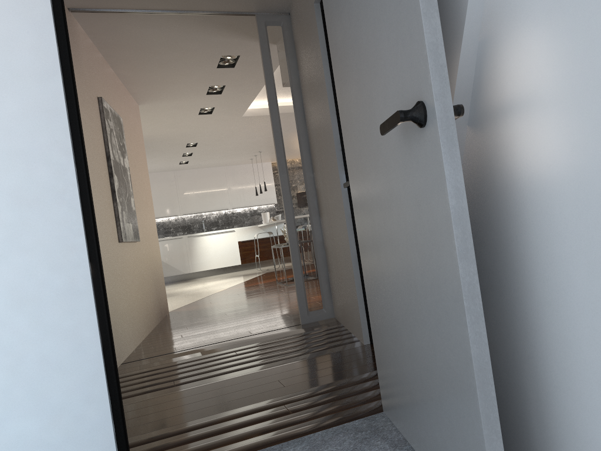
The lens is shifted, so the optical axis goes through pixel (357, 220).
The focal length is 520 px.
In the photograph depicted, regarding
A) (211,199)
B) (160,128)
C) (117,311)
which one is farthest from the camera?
(211,199)

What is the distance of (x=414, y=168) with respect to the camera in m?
1.27

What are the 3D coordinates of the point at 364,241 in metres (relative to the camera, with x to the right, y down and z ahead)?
(0.03, 0.08, 1.89)

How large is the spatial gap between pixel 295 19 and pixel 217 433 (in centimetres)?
305

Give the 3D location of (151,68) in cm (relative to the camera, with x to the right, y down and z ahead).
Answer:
(-199, -147, 499)

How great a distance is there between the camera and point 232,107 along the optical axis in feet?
22.8

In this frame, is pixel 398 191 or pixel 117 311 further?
pixel 117 311

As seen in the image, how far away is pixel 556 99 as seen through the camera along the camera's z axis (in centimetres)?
97

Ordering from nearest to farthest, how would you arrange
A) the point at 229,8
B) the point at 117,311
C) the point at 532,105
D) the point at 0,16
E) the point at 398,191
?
the point at 532,105 < the point at 398,191 < the point at 0,16 < the point at 117,311 < the point at 229,8

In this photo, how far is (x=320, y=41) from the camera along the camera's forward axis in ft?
10.3

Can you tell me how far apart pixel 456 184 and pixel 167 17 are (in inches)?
142

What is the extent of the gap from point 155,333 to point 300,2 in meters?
3.14

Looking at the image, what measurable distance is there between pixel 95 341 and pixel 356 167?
1.02 metres

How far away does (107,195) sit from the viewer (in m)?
3.93

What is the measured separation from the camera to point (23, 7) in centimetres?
157

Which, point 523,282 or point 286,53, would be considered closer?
point 523,282

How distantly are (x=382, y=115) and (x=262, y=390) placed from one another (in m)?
1.63

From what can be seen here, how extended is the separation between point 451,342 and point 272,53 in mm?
3491

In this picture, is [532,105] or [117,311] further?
[117,311]

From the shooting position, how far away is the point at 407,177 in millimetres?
1328

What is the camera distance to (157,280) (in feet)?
18.6

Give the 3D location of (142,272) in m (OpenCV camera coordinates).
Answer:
(-2.04, 0.49, 4.90)

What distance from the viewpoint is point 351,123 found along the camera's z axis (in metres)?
1.83
